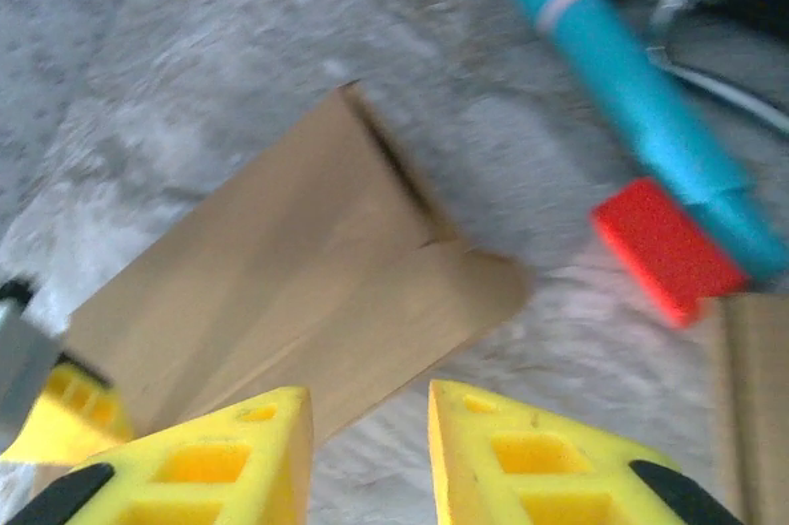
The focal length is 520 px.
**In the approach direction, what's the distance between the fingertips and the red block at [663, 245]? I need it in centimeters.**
The forward distance from the fingertips along the gripper's pointing direction to the red block at [663, 245] is 12.4 centimetres.

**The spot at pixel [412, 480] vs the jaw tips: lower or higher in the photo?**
In the photo, the spot at pixel [412, 480] appears lower than the jaw tips.

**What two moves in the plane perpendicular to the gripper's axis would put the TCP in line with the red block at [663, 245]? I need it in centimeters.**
The sideways and vertical offset from the gripper's axis to the red block at [663, 245] is 12.7 centimetres right and 3.5 centimetres down.

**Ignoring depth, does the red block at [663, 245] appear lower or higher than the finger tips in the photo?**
The red block at [663, 245] is higher in the photo.

